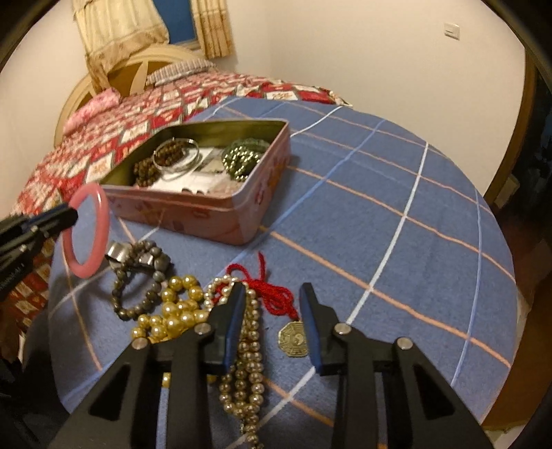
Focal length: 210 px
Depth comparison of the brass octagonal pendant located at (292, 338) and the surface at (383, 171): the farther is the surface at (383, 171).
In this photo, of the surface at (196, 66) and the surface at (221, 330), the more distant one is the surface at (196, 66).
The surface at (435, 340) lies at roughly 9.7 cm from the camera.
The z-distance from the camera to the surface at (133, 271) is 16.0 cm.
